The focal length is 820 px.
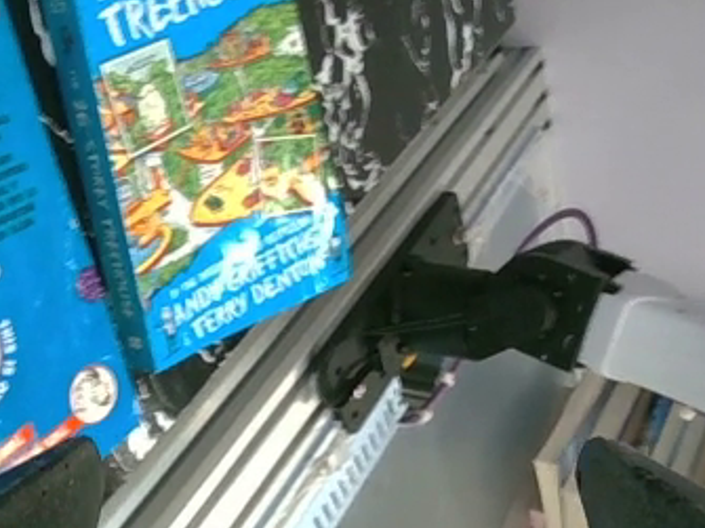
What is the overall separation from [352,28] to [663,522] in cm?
44.2

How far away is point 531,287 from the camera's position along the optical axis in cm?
48.9

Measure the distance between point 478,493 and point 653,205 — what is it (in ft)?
1.071

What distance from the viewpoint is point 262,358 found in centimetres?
46.6

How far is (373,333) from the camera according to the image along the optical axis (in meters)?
0.544

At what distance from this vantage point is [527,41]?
0.761 metres

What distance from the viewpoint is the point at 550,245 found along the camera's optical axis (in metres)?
0.529

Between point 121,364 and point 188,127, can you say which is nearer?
point 121,364

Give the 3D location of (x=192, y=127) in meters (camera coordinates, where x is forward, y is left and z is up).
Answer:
(0.372, 0.071, 0.060)

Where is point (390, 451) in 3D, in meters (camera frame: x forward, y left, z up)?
(0.600, -0.028, -0.139)

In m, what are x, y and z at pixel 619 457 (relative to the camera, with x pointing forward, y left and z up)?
(0.128, -0.043, -0.031)

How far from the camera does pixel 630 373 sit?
476 mm

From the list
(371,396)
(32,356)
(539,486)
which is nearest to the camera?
(32,356)

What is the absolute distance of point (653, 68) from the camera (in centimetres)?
72.2

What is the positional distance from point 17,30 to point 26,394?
0.455 feet

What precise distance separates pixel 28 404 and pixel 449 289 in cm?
31.0

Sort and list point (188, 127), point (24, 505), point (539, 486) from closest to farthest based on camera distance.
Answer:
point (24, 505), point (188, 127), point (539, 486)

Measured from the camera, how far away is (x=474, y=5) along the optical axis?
646mm

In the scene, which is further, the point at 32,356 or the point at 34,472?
the point at 32,356

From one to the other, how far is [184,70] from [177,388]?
153 mm

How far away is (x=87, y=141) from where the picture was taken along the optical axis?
1.107 ft

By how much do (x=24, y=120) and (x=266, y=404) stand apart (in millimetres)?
232

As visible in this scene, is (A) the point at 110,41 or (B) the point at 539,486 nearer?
(A) the point at 110,41
